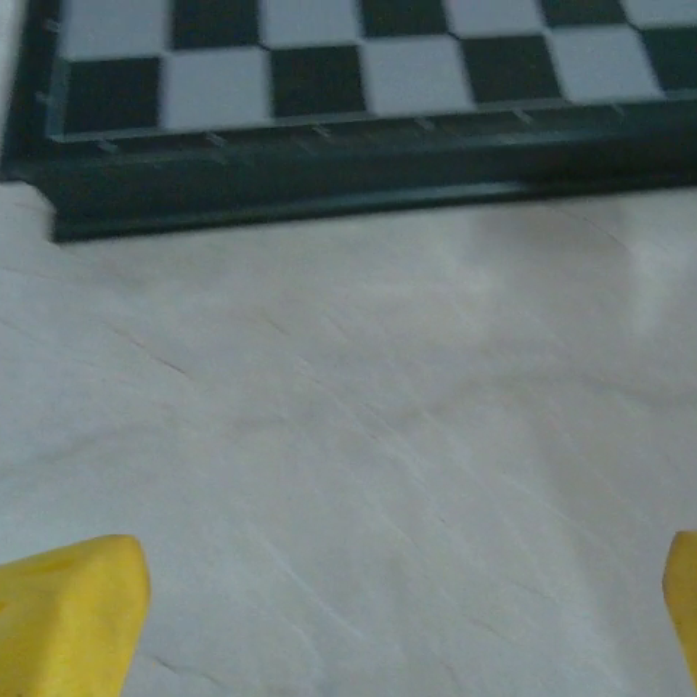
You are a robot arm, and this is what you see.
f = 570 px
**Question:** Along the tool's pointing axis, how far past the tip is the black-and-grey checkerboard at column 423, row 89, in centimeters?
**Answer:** around 18.8 cm

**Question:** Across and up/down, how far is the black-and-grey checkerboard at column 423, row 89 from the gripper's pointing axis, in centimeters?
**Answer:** 0.9 cm to the right, 6.7 cm up

